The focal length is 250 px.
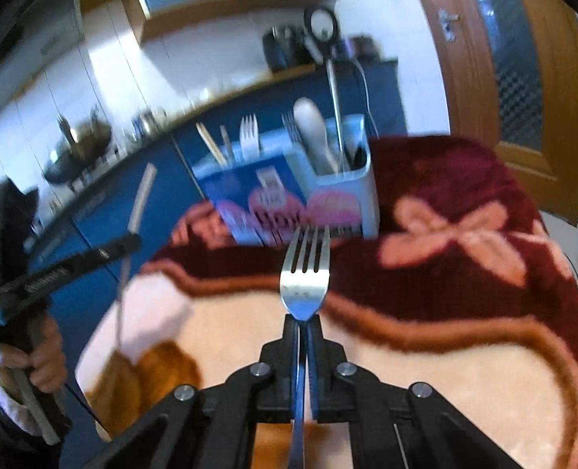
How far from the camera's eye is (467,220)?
0.721 feet

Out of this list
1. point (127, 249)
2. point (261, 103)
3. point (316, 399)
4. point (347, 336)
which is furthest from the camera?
point (261, 103)

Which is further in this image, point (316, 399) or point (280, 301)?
point (280, 301)

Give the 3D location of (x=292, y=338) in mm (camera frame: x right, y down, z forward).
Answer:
(1, 42, 92)

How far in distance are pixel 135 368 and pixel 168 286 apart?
0.124m

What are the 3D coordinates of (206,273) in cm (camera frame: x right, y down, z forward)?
(-10.1, 4.7, 28.6)

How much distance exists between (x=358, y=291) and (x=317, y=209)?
0.089m

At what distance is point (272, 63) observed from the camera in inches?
40.28

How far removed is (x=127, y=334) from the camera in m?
0.251

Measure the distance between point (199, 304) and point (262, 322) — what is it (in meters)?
0.089

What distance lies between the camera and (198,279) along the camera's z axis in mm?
283

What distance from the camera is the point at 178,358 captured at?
0.640 ft

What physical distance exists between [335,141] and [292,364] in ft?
0.755

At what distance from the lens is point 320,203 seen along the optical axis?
0.231 m

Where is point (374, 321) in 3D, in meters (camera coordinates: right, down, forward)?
(0.062, 0.062, 0.162)

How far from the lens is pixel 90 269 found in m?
0.142

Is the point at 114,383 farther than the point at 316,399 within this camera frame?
Yes

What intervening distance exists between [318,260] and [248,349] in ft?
0.341

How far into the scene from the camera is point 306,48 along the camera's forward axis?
92.7 cm

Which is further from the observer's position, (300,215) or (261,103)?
(261,103)

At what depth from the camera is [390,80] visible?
1097 mm

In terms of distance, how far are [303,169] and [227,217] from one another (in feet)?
0.406

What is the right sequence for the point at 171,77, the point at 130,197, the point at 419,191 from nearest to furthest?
the point at 419,191 < the point at 130,197 < the point at 171,77
